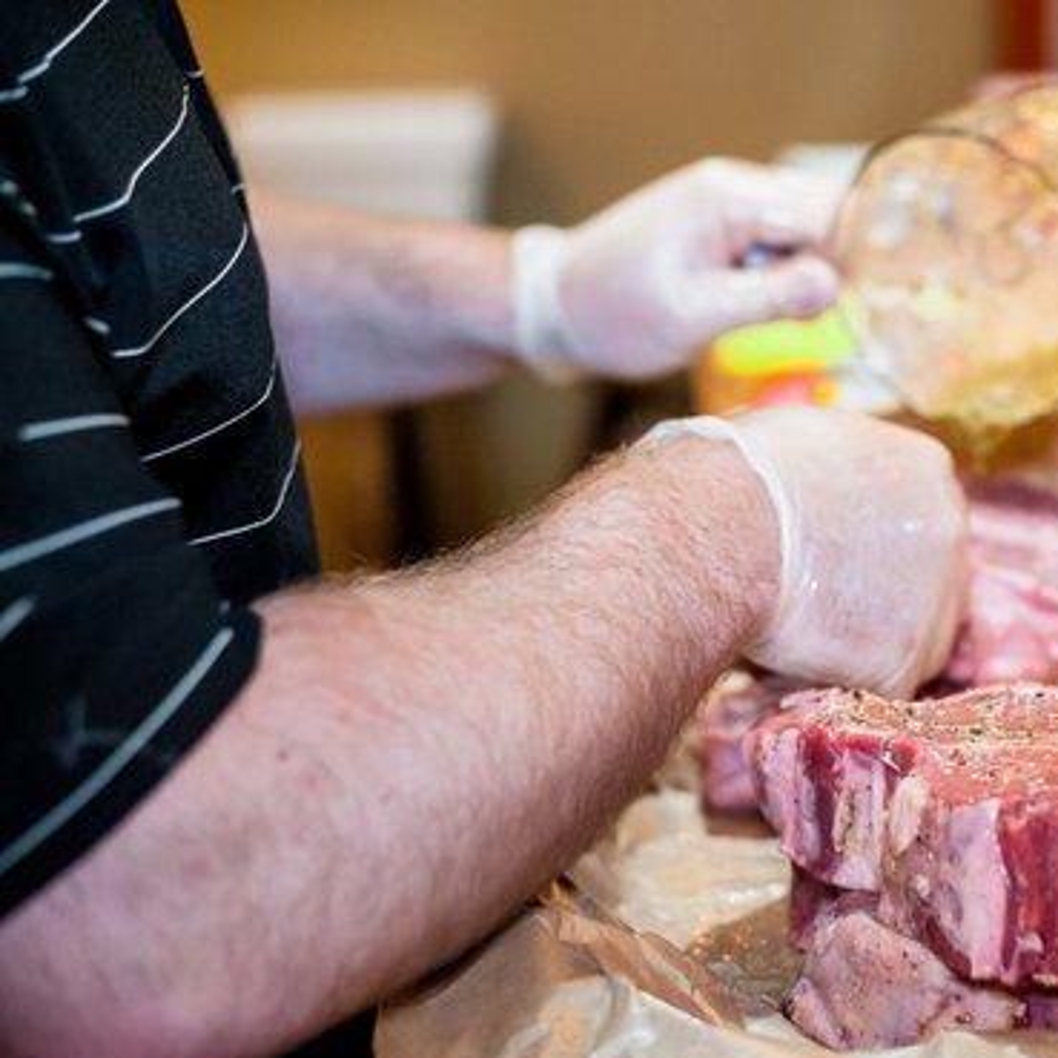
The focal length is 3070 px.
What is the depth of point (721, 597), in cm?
100.1
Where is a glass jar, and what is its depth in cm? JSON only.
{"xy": [1004, 256], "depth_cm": 125.4}
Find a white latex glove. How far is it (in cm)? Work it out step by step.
Pixel: (672, 270)
Edge pixels: (514, 325), (835, 207)
Size in the image = sqrt((835 - 514)**2 + (325 - 207)**2) = 342 px
True size ~ 14.4 cm
Distance = focal length * true size / size in the image = 3070 * 14.4 / 342 = 129.3 cm
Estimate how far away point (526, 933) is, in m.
0.968
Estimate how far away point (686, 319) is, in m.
1.290
